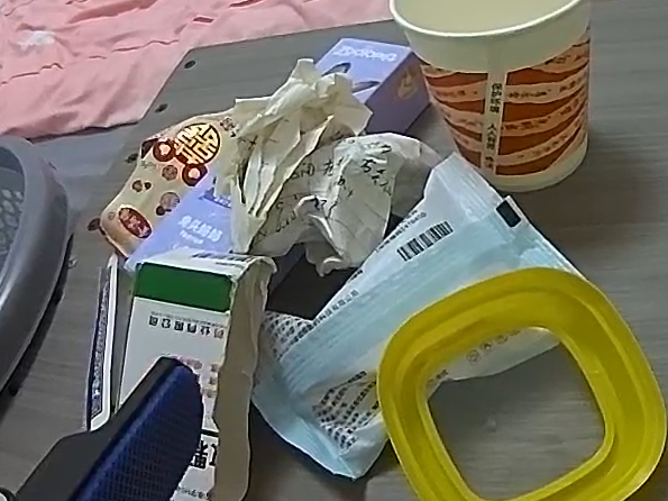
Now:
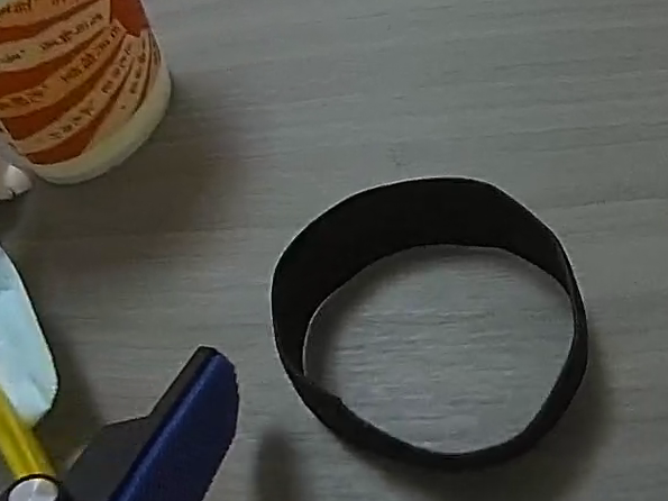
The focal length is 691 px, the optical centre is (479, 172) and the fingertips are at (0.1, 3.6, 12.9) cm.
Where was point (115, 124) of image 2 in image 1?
[571, 150]
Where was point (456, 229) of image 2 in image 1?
out of view
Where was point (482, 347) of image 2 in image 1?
out of view
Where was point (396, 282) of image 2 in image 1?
out of view
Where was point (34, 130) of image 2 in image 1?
[523, 148]
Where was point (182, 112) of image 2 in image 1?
[597, 148]
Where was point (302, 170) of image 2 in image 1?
out of view
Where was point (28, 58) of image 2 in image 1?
[549, 96]
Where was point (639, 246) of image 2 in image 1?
out of view
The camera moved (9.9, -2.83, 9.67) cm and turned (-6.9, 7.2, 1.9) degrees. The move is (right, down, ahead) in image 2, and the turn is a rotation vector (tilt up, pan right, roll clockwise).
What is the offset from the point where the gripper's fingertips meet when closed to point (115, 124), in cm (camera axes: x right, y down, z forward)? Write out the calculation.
Same point in image 1: (571, 150)
Lens distortion: too large to triangulate
Depth by eye: about 16.7 cm
Right of the camera: about -9.8 cm
Down from the camera: about -1.3 cm
Offset = (right, down, depth) - fingertips = (-9.8, -1.3, 16.7) - (0.1, 3.6, 12.9) = (-9.9, -4.9, 3.8) cm
Between the fingers? no
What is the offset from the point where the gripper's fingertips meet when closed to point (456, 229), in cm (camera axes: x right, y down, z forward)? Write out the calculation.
Same point in image 1: out of view, so can't triangulate
Depth by eye: about 14.5 cm
Right of the camera = (x - centre x) * depth / focal length = (456 - 479) * 14.5 / 691 = -0.5 cm
Down from the camera = (y - centre y) * depth / focal length = (229 - 172) * 14.5 / 691 = 1.2 cm
Offset = (right, down, depth) - fingertips = (-0.5, 1.2, 14.5) - (0.1, 3.6, 12.9) = (-0.6, -2.4, 1.6) cm
Between the fingers? no
